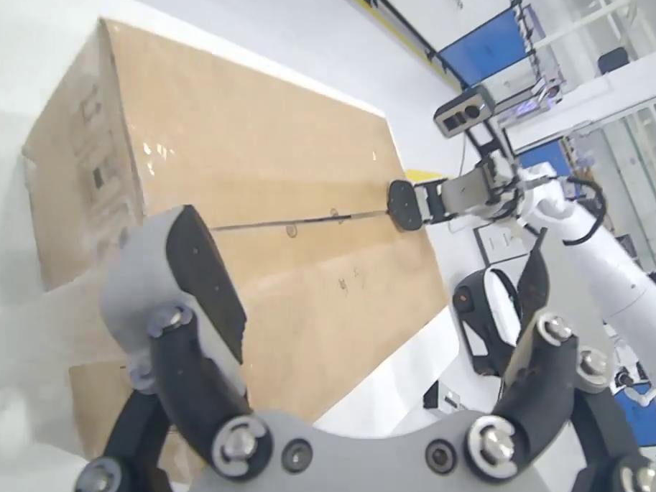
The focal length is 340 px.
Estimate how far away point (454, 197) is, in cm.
38.2
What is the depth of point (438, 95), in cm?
397.8
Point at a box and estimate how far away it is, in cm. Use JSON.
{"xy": [151, 123], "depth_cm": 17.4}
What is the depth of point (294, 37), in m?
1.849
